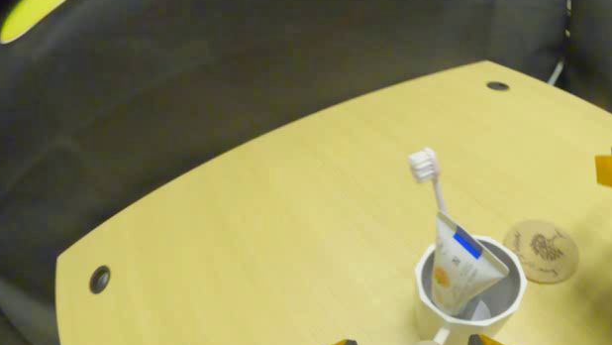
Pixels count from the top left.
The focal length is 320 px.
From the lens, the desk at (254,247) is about 42.2 centimeters away.
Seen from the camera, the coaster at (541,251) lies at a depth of 27.6 centimeters.
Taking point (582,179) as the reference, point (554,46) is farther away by 43.0 centimeters.
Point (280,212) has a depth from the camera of 46.3 centimeters.
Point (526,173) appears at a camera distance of 38.2 centimeters.
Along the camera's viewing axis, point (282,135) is 65.1 centimeters out.
